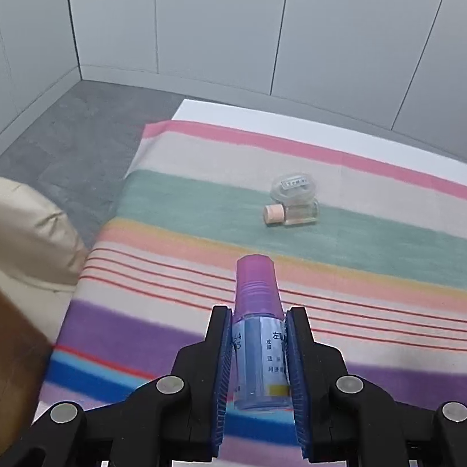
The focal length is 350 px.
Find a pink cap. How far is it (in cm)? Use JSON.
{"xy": [255, 275], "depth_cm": 12.7}
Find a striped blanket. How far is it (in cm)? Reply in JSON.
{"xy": [404, 275], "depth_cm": 37.5}
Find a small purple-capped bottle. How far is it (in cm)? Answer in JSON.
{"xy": [258, 321], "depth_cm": 10.8}
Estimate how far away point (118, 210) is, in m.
0.39
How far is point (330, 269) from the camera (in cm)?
37.1
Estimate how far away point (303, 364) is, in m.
0.09
